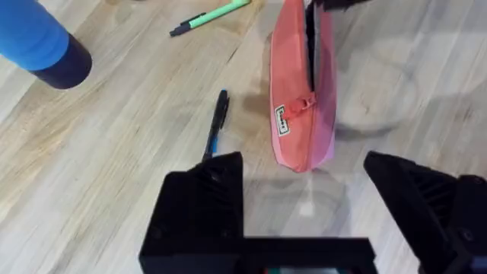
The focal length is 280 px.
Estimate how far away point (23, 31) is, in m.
0.299
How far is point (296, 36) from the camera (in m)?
0.320
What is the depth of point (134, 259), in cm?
34.7
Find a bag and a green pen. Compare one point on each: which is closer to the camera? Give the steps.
Bag: at (303, 86), depth: about 30.9 cm
Green pen: at (205, 17), depth: about 42.0 cm
Depths: 30.9 < 42.0
Closer: bag
